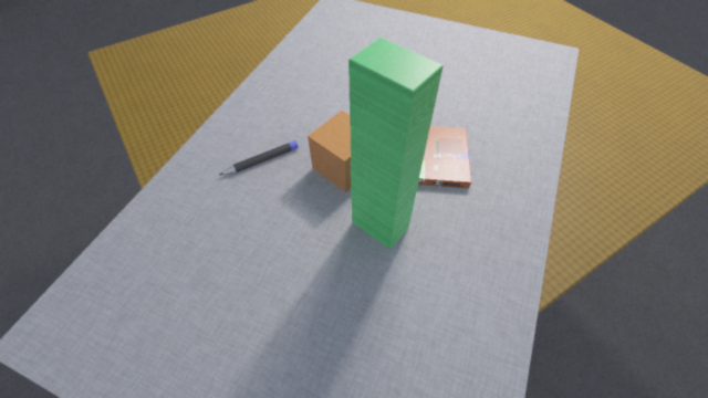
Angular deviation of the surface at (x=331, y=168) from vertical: 0°
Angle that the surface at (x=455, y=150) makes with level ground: 0°
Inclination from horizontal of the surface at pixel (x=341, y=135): 0°
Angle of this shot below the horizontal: 55°
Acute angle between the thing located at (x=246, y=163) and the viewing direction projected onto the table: 61°
